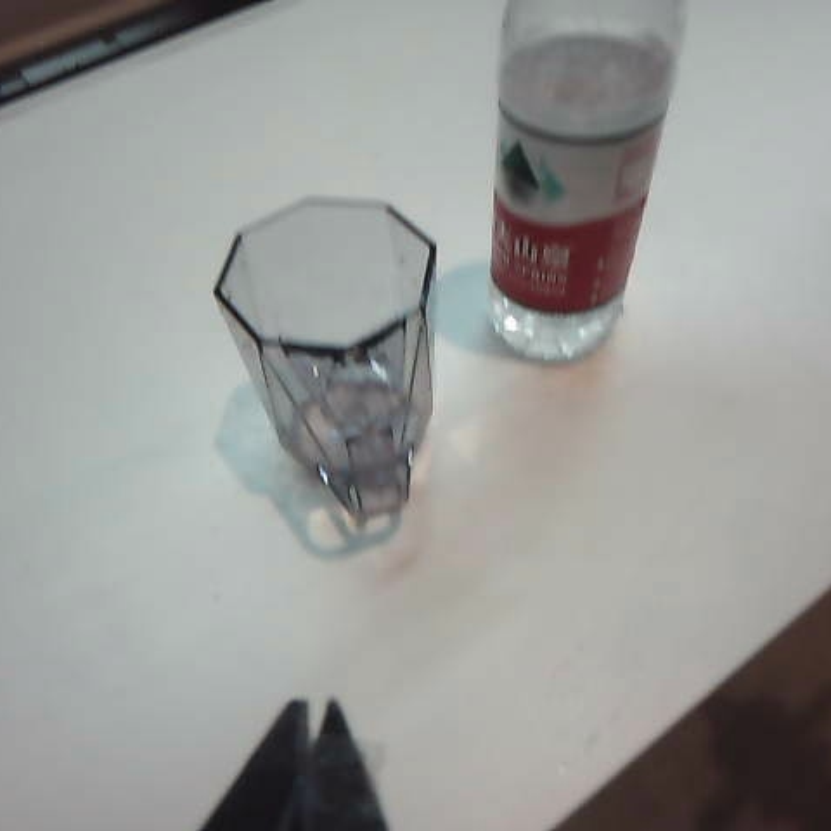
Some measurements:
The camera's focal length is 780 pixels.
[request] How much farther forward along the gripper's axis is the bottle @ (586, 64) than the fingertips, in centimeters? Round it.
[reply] 22 cm.
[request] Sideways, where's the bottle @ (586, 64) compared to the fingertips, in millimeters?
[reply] 72 mm right.
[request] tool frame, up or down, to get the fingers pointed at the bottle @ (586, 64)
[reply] Up.
